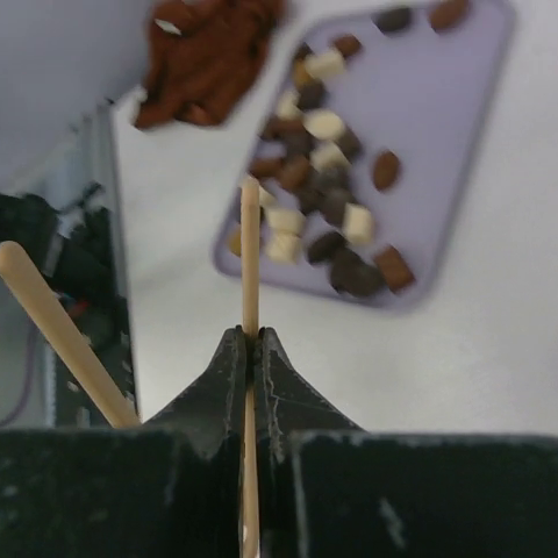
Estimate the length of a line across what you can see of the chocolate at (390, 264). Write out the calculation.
Actual size ≈ 3.5 cm
Opposite edges: (382, 250), (405, 287)
Apparent size = sqrt((405 - 382)^2 + (287 - 250)^2) = 44 px
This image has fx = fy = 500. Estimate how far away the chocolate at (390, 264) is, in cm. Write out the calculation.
Distance from the camera = focal length * actual size / apparent size = 500 * 3.5 / 44 = 39.8 cm
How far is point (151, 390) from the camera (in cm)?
49.8
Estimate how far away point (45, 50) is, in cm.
68.5
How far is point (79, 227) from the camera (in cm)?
65.7
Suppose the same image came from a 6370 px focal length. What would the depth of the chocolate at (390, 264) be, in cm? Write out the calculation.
Distance from the camera = focal length * actual size / apparent size = 6370 * 3.5 / 44 = 506.7 cm
